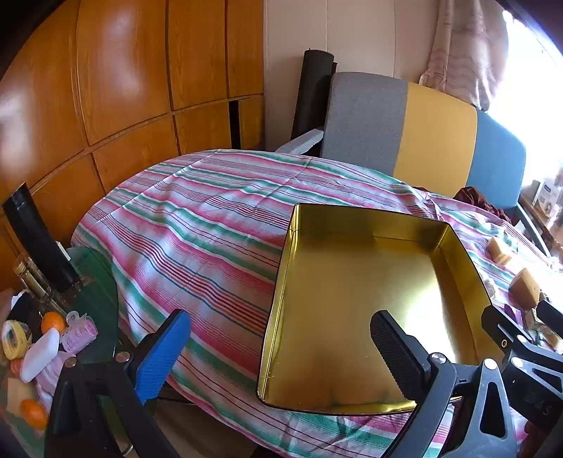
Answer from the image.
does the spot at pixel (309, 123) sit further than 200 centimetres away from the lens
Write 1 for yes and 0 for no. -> 0
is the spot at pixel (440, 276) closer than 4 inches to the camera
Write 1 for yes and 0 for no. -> 0
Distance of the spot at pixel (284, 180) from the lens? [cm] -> approx. 49.9 centimetres
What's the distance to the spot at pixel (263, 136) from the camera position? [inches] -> approx. 53.3 inches
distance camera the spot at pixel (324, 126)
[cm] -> approx. 95.1 centimetres
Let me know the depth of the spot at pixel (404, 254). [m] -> approx. 0.309 metres
